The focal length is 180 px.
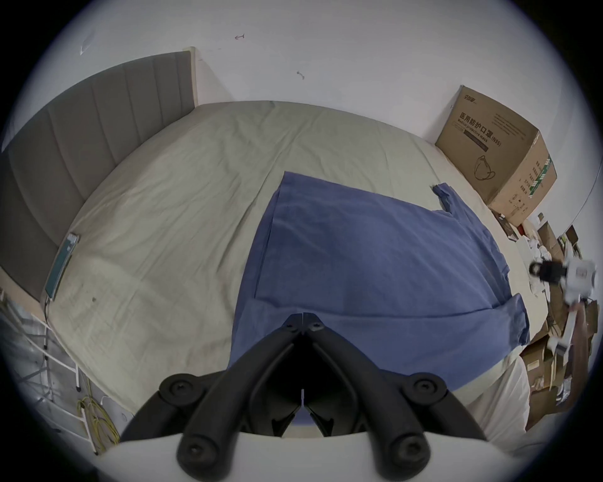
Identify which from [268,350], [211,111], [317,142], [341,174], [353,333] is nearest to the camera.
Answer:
[268,350]

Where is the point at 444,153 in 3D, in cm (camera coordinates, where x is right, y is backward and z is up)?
(86.8, -76.9, 53.8)

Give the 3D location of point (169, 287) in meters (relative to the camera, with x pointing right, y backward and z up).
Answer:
(-0.164, -0.177, -0.057)

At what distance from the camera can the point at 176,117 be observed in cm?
58.9

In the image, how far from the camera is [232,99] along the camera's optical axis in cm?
74.7

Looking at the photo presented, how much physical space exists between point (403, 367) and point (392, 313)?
0.245ft

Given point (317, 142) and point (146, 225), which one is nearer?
point (146, 225)

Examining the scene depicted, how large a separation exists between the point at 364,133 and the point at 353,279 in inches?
24.10

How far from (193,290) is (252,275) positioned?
0.245 ft

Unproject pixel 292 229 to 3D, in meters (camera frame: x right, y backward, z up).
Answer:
(-0.013, -0.250, 0.017)

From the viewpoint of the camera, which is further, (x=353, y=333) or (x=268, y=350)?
(x=353, y=333)

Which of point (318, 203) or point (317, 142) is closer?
point (318, 203)

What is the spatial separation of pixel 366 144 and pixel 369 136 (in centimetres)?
11.2

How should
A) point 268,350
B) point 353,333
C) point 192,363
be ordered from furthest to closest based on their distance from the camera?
point 353,333 → point 192,363 → point 268,350

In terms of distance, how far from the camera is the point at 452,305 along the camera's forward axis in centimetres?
21.6

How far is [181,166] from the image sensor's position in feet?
1.054

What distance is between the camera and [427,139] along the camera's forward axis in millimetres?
837

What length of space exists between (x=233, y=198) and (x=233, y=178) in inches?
2.38

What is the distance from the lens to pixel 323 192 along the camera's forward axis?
1.008 feet

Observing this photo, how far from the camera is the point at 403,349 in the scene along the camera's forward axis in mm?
176

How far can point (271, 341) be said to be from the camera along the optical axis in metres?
0.076

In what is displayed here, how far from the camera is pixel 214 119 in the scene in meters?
0.521

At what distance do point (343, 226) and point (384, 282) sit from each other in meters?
0.102
